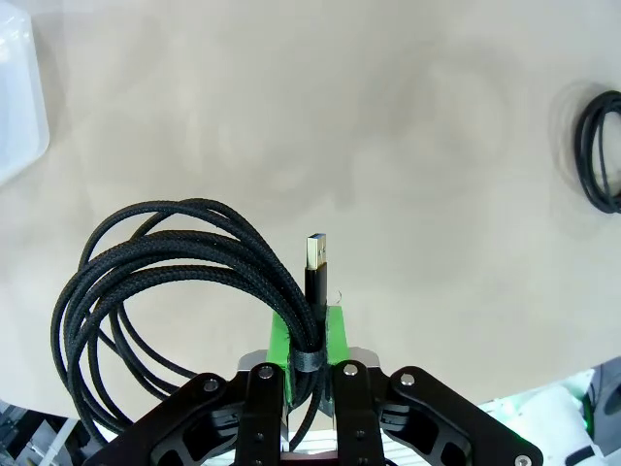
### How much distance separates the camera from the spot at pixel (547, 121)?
About 0.256 metres.

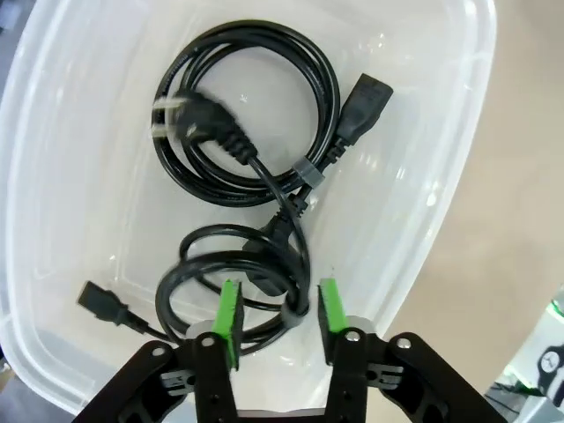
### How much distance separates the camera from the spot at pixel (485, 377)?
About 0.324 metres.

